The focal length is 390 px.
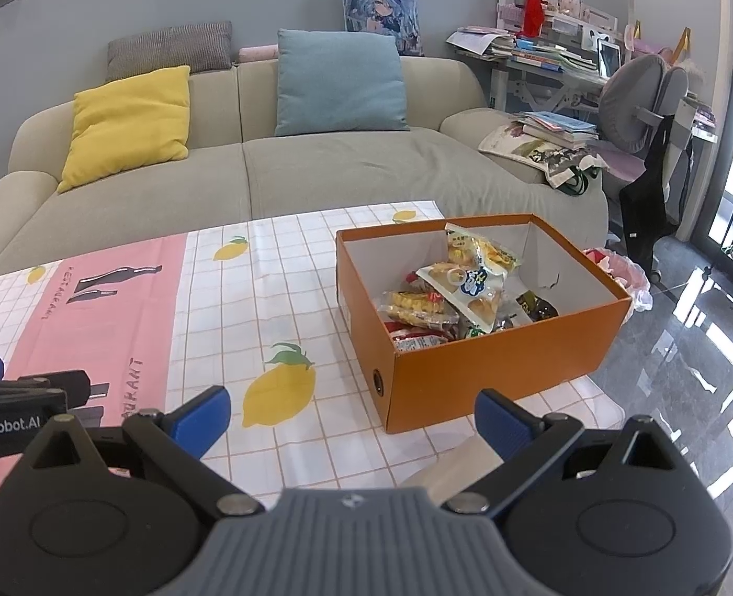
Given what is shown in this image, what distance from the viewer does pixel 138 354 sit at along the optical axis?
442 mm

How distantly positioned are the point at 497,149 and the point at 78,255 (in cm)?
117.9

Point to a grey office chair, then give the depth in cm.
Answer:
(638, 107), 94.6 cm

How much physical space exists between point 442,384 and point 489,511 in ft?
0.971

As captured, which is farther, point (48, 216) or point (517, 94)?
point (517, 94)

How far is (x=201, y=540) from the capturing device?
0.153 ft

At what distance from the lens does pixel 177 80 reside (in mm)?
1056

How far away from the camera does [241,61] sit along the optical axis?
124.7 cm

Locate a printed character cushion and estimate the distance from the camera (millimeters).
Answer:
(381, 15), 1238 millimeters

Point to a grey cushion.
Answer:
(168,48)

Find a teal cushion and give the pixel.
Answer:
(340, 85)

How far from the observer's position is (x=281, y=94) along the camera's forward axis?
45.38 inches

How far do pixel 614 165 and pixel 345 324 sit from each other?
3.927 ft

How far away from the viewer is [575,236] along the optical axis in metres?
1.013

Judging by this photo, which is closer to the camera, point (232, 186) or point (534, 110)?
point (232, 186)

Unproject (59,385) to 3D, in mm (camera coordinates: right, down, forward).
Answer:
(-142, 41, 138)

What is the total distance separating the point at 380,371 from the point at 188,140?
46.97 inches

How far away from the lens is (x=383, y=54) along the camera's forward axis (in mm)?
1195

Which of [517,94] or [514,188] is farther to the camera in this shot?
[517,94]

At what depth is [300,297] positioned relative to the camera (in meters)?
0.545

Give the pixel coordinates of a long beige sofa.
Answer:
(267,165)

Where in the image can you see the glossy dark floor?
(701, 342)

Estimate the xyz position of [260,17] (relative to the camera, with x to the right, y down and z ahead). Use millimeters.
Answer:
(-404, -1091, 1198)
